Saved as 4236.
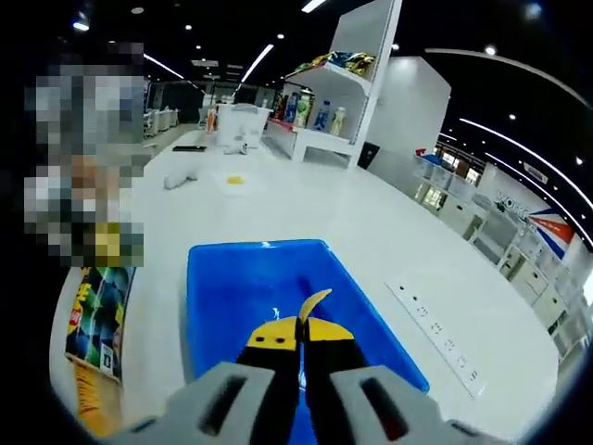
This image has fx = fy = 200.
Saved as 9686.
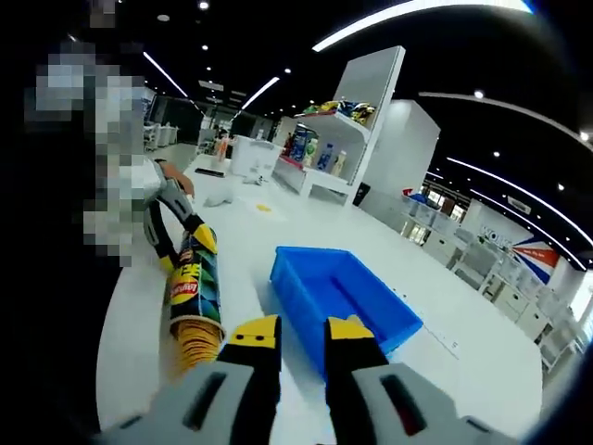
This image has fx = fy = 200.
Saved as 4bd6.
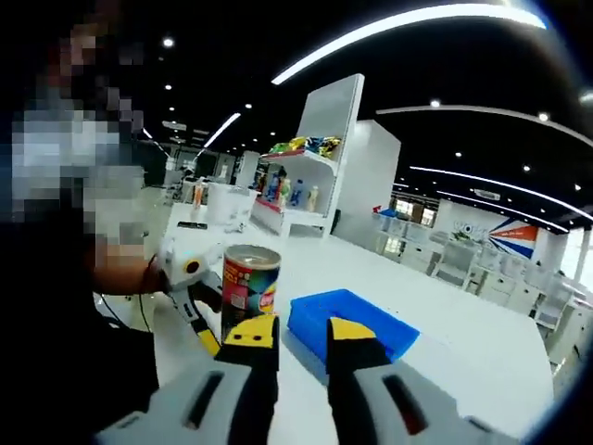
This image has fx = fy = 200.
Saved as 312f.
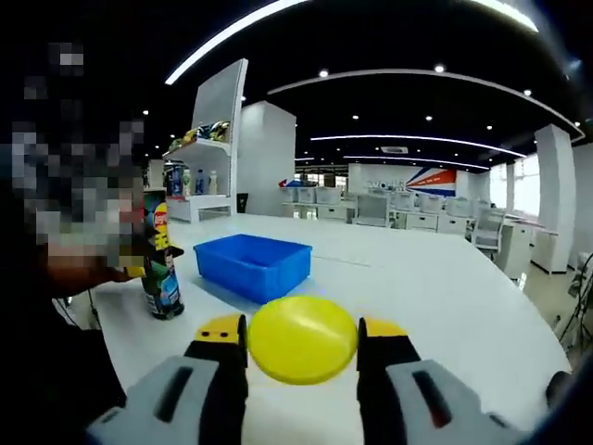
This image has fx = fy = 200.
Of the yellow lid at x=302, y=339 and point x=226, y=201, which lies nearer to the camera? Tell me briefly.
The yellow lid at x=302, y=339, I think.

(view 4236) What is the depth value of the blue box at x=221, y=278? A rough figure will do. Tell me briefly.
Roughly 22 cm.

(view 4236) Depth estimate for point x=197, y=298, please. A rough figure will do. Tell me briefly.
About 14 cm from the camera.

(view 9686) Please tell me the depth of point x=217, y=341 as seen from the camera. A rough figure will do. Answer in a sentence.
It's roughly 16 cm from the lens.

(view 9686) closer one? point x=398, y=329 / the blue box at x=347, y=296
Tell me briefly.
Point x=398, y=329, it seems.

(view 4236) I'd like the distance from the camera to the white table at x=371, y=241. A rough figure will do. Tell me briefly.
Estimated at 44 cm.

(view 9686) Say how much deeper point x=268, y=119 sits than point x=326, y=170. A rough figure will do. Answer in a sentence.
My estimate is 430 cm.

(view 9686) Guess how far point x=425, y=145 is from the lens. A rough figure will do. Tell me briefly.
Maybe 279 cm.

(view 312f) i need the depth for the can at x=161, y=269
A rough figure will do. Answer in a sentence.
It's 23 cm away.

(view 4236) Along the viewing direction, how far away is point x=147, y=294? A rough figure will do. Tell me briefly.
Roughly 18 cm from the viewpoint.

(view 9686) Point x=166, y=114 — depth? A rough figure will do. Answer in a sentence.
It's roughly 476 cm from the lens.

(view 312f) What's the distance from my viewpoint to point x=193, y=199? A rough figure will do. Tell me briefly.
Close to 105 cm.

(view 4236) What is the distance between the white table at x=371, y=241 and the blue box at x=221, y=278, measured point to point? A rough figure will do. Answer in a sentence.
My estimate is 33 cm.

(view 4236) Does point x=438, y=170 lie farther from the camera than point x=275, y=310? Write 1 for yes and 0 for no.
1

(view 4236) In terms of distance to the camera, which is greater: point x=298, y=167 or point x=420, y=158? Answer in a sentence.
It's point x=420, y=158.

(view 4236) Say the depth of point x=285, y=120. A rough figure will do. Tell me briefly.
Roughly 111 cm from the viewpoint.

